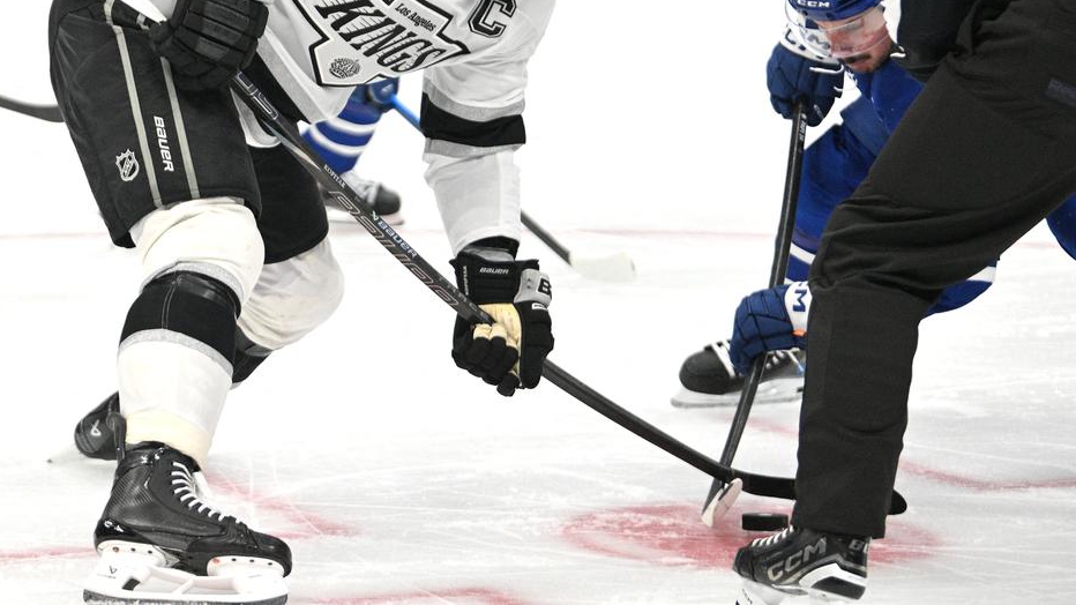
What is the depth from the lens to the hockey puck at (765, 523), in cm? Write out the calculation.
Opposite edges: (741, 522), (788, 523)
Real span parallel to the image plane ≈ 6.4 cm
Span in the image = √((788 - 741)² + (523 - 522)²) = 47 px
Focal length ≈ 3710 px
Depth = focal length · real span / span in the image = 3710 · 6.4 / 47 = 505.2 cm
